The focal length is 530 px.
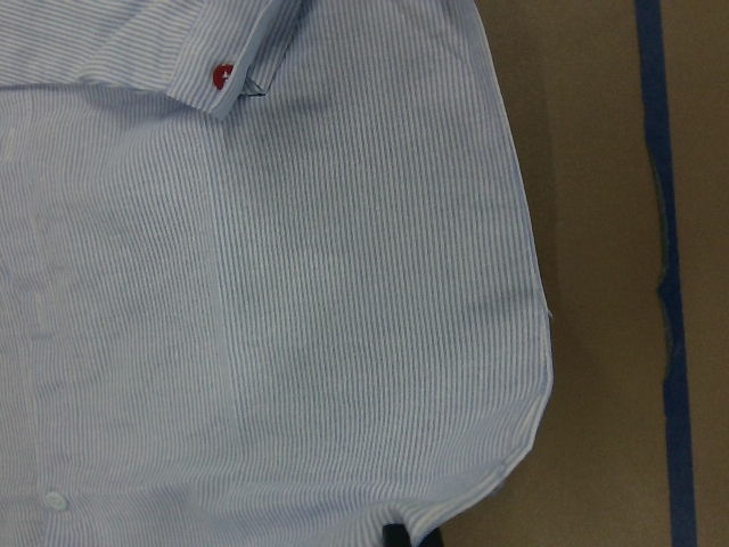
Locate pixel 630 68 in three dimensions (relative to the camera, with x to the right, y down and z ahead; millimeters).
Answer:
(113, -87, 225)

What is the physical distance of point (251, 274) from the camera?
0.262 metres

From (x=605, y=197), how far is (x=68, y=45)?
28.1cm

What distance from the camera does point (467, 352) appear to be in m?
0.241

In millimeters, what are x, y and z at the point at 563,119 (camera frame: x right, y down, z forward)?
(87, -67, 233)

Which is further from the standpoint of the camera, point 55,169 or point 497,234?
point 55,169

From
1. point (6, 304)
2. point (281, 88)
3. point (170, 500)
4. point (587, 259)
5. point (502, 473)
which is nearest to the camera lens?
point (502, 473)

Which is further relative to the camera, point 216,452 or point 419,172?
point 216,452

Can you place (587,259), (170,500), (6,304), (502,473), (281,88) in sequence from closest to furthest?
(502,473) < (587,259) < (281,88) < (170,500) < (6,304)

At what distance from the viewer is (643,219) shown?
0.227 metres

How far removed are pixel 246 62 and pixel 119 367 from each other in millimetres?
170

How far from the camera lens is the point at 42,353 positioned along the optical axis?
0.289 metres

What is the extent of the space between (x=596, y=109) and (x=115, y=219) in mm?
239

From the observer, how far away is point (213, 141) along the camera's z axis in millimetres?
262

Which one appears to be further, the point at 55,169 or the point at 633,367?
the point at 55,169

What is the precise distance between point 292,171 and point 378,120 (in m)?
0.049

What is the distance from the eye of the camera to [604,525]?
0.771 feet

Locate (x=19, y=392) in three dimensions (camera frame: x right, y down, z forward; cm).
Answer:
(-19.4, 6.8, 29.4)

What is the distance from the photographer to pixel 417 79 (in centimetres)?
24.2

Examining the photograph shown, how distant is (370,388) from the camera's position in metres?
0.251

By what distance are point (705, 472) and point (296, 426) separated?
0.183 m

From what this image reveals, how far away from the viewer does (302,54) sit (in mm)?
251

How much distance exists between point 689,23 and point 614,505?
0.210 metres
